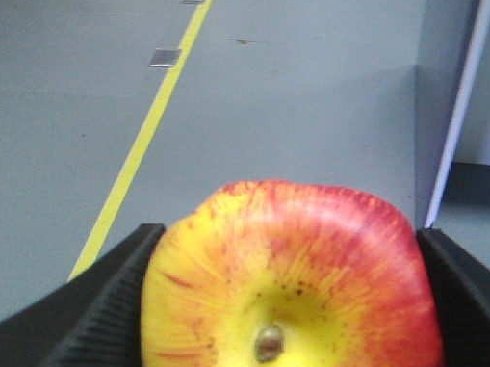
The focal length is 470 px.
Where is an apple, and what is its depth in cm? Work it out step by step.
Location: (287, 284)
Edge pixels: (143, 284), (428, 284)
Span in pixels = 428 - 143 = 285 px
True span ~ 6.1 cm
Depth = focal length * true span / span in pixels = 470 * 6.1 / 285 = 10.1 cm
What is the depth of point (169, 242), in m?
0.10
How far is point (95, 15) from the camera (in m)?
2.24
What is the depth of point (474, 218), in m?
1.40
